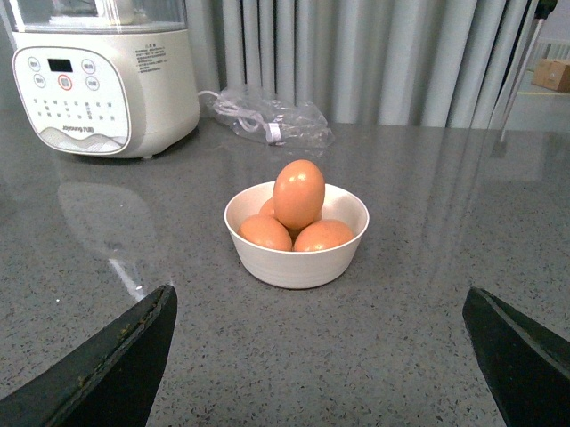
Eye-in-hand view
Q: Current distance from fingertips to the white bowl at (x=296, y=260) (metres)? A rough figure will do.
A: 0.15
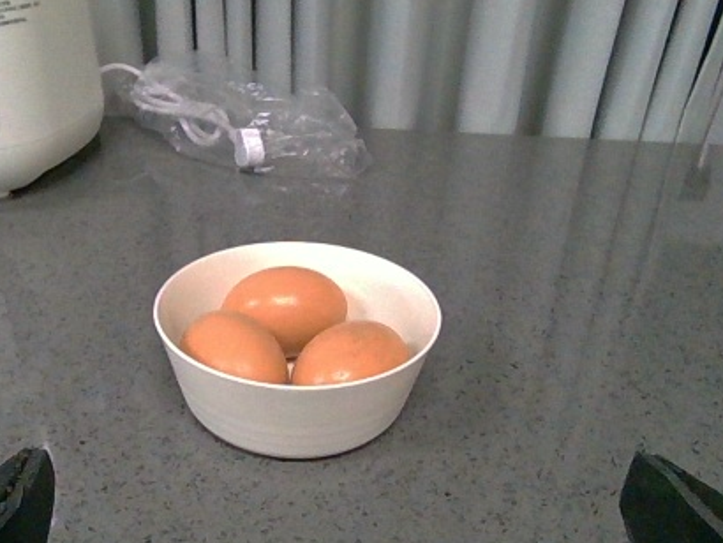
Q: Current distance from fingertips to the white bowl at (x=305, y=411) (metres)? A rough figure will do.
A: 0.15
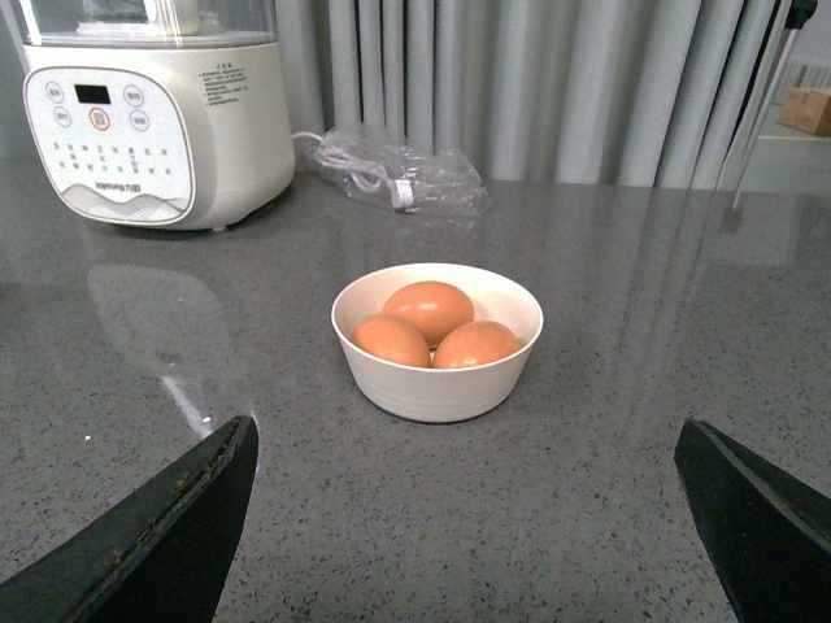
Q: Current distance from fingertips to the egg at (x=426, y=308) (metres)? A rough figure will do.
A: 0.20
